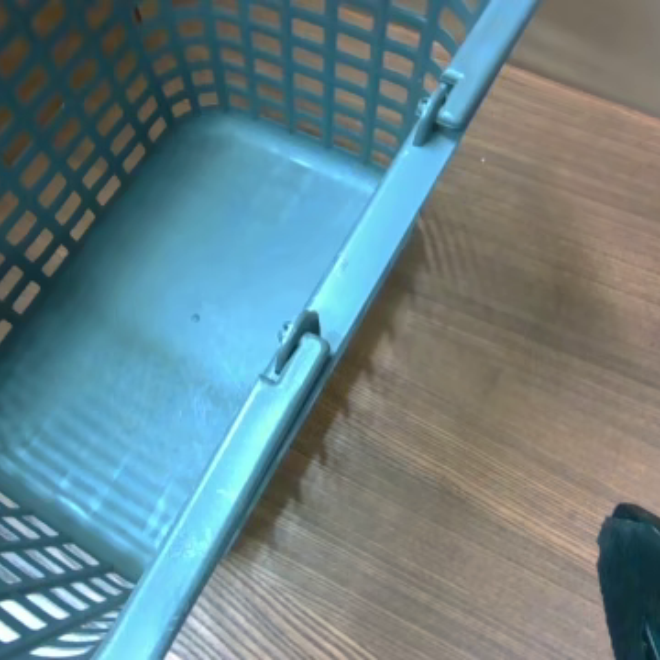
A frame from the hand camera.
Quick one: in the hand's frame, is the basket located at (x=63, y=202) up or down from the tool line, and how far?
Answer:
It's 3.7 centimeters down.
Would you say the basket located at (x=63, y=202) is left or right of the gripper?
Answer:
Confirmed: left.
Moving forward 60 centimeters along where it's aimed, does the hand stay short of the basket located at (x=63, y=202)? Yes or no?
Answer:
no
